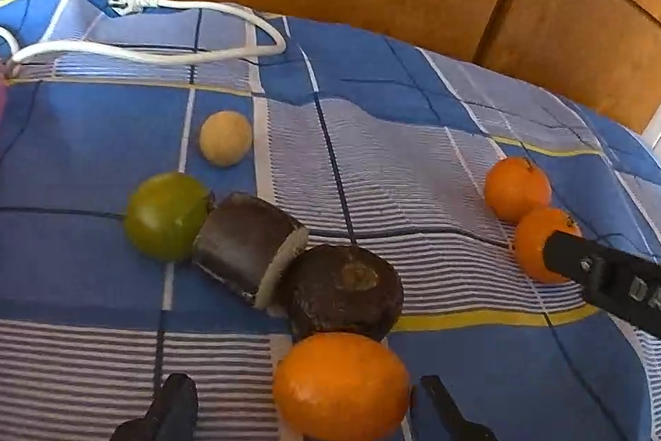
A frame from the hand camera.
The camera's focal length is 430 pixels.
the way the small tan fruit at column 224, row 137 has to move sideways to be horizontally centred in the shot: right.
Relative to the small tan fruit at column 224, row 137, the big orange at column 342, row 388 is on the right in the image.
Since the dark round fruit at column 345, row 291 won't move, the small tan fruit at column 224, row 137 must go to the right in the image to meet it.
Answer: to be horizontally centred in the photo, the green fruit at column 167, row 214 moves right.
The way the dark round fruit at column 345, row 291 must go, vertically in the frame, to land at the small tan fruit at column 224, row 137 is up.
Pushing the big orange at column 342, row 388 to the small tan fruit at column 224, row 137 moves it, in depth from the camera, farther
Sliding the green fruit at column 167, row 214 over to the dark round fruit at column 345, row 291 would move it in the image in this vertical direction: down.
The way the dark round fruit at column 345, row 291 must go, vertically in the frame, to land at the big orange at column 342, row 388 is down.
